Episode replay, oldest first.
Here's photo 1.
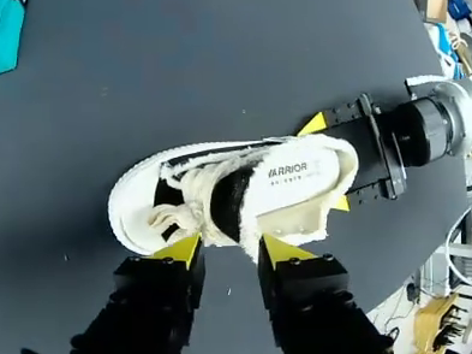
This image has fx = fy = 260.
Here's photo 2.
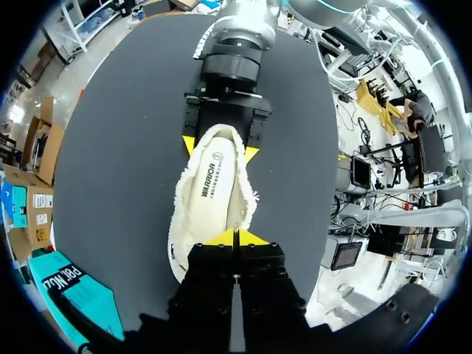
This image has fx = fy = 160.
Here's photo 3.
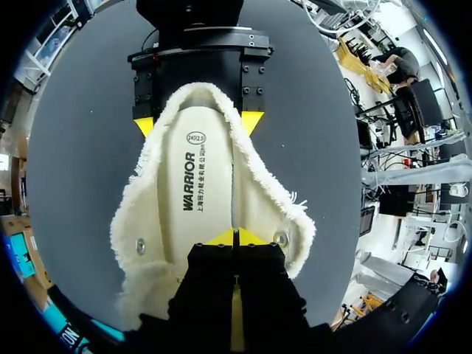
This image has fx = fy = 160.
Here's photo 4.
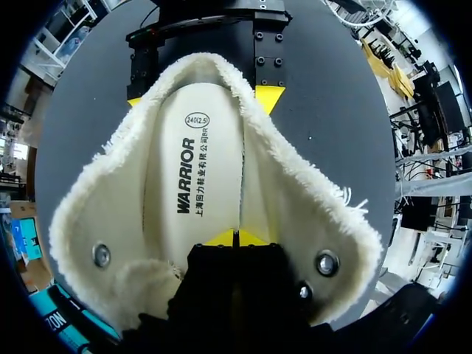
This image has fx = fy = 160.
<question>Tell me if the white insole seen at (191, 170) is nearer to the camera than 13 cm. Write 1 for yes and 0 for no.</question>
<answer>1</answer>
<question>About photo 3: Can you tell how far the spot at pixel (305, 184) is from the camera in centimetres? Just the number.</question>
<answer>17.8</answer>
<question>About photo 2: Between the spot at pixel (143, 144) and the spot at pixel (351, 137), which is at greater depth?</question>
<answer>spot at pixel (351, 137)</answer>
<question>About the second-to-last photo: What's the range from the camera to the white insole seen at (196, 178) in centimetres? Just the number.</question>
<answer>12.3</answer>
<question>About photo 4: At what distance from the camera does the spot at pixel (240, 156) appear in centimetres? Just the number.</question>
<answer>9.8</answer>
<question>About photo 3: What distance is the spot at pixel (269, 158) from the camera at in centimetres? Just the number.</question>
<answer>17.0</answer>
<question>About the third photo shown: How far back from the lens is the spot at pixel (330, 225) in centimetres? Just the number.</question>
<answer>18.5</answer>
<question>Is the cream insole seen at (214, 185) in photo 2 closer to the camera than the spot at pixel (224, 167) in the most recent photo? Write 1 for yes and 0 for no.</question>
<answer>0</answer>
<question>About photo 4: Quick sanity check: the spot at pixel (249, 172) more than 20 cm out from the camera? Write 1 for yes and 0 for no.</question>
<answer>0</answer>
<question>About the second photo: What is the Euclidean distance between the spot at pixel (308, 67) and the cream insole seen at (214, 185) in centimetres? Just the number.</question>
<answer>41.2</answer>
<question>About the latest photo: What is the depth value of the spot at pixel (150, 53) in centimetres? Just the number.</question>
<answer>8.0</answer>
